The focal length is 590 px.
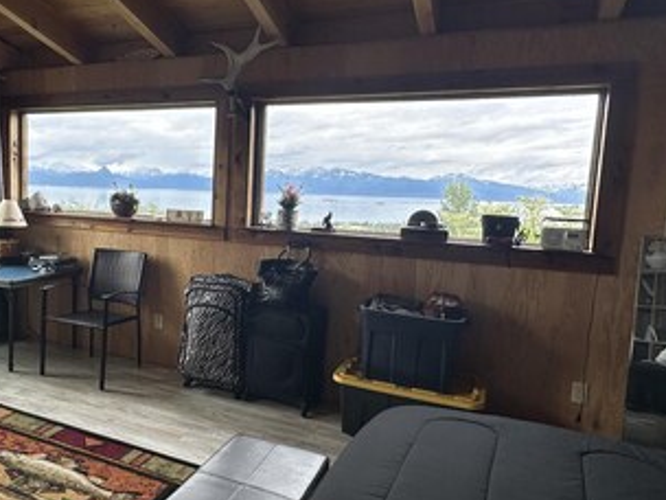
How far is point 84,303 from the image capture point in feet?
14.0

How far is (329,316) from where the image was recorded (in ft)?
12.4

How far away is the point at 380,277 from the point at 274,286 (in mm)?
629

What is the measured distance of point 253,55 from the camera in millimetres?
3672

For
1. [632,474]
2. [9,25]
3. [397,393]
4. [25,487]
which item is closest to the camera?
[632,474]

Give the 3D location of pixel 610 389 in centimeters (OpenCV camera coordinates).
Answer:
(135, 72, 348)

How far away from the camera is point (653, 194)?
3.35 m

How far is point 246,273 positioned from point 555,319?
5.85 feet

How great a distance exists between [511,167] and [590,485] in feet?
7.18

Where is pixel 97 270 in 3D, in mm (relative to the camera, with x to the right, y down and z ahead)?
(-1751, 156, 4086)

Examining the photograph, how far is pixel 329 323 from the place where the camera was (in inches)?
149

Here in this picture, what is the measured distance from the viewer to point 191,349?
146 inches

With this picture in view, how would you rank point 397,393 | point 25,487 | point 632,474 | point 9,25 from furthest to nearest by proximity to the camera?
point 9,25, point 397,393, point 25,487, point 632,474

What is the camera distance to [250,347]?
361 centimetres

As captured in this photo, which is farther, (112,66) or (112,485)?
(112,66)

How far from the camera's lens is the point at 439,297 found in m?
3.50

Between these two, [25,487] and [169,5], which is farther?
[169,5]

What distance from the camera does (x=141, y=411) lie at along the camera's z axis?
3.30 m

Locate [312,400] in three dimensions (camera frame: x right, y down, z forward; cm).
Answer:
(-16, 91, 362)

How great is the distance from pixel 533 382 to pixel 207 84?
2.65m

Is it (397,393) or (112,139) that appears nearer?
(397,393)

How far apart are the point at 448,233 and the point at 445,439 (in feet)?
6.11

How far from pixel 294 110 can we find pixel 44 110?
2008 millimetres
